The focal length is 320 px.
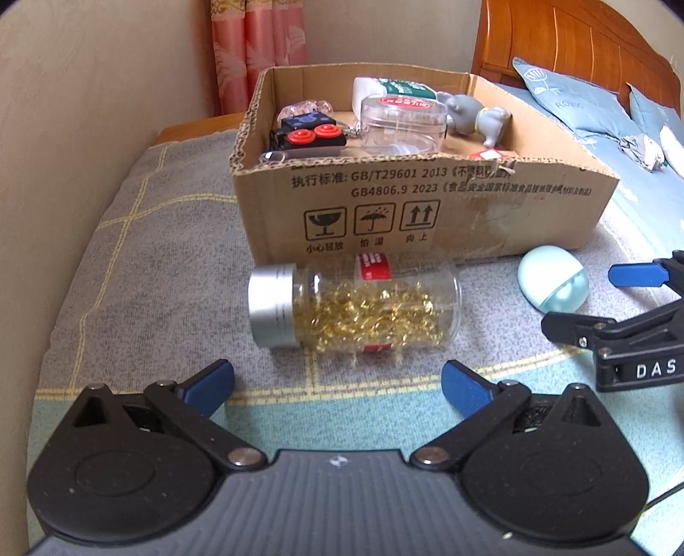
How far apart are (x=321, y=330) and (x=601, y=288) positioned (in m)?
0.22

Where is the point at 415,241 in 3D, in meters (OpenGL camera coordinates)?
(0.042, 0.025, -0.170)

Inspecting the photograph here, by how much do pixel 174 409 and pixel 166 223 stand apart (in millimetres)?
179

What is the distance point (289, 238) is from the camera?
0.15 metres

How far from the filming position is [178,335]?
0.521ft

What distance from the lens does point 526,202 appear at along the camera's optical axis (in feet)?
0.52

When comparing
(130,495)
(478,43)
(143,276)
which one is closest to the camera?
(130,495)

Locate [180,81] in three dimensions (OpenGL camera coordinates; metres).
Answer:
(-0.266, 0.345, -0.402)

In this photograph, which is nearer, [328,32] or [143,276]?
[143,276]

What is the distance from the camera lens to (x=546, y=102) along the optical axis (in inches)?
32.20

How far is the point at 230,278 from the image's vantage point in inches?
7.10

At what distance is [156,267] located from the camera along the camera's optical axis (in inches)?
7.36

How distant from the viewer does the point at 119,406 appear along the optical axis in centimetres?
7.2

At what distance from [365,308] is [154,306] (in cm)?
12.6

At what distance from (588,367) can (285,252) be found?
0.19m

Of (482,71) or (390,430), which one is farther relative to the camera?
(482,71)

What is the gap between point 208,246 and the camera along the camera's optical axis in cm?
19.6

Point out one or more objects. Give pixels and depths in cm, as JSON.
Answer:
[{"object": "case", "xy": [554, 280], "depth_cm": 16.5}, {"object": "cardboard box", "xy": [427, 214], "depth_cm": 15.5}, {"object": "white bottle", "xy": [391, 87], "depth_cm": 27.0}]
